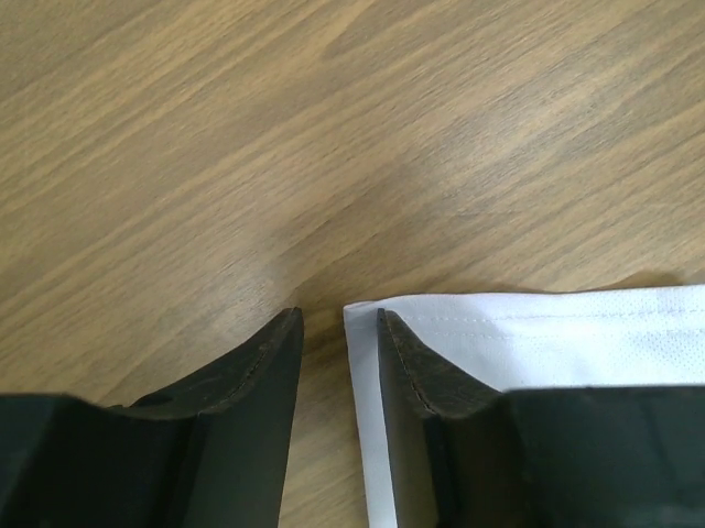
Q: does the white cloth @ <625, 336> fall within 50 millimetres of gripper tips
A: no
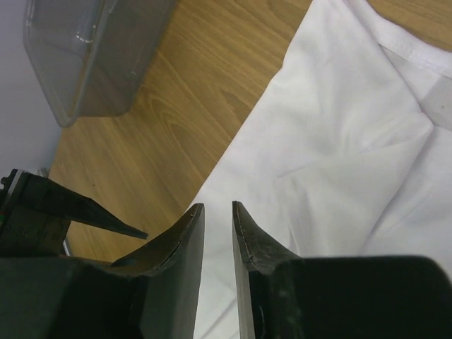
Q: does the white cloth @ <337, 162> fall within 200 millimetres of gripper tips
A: yes
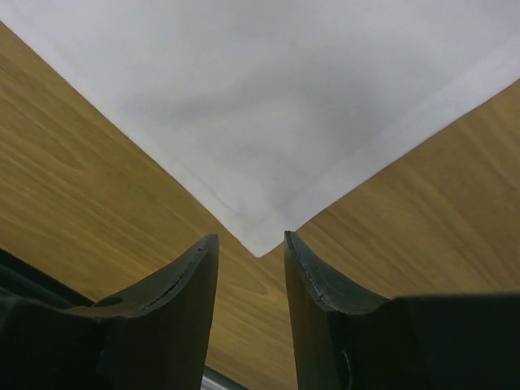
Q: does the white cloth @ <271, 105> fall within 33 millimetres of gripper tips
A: no
